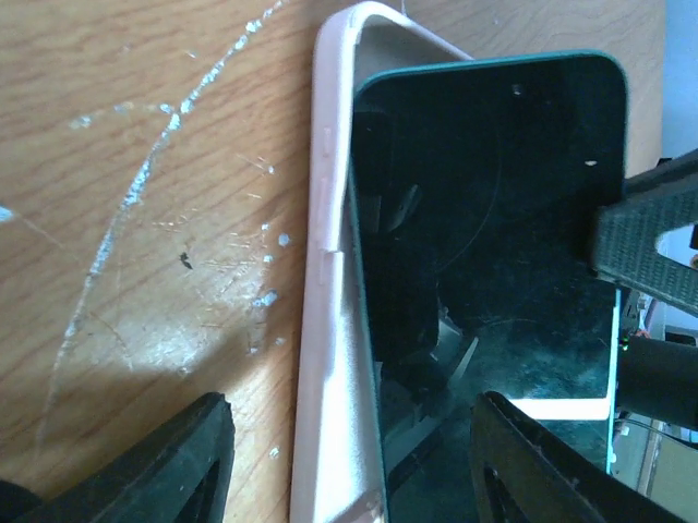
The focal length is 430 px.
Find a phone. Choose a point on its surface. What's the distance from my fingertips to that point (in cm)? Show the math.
Where the fingertips would meet: at (351, 418), depth: about 9.5 cm
Phone: at (488, 162), depth: about 10.6 cm
Ahead = object depth - fingertip depth = 10.6 - 9.5 = 1.1 cm
Right of the fingertips: about 3.4 cm
Down from the fingertips: about -6.0 cm
Total distance = sqrt(ahead^2 + right^2 + down^2) = sqrt(1.1^2 + 3.4^2 + (-6.0)^2) = 7.0 cm
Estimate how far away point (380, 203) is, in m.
0.11
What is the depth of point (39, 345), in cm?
7.2
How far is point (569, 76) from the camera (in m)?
0.10
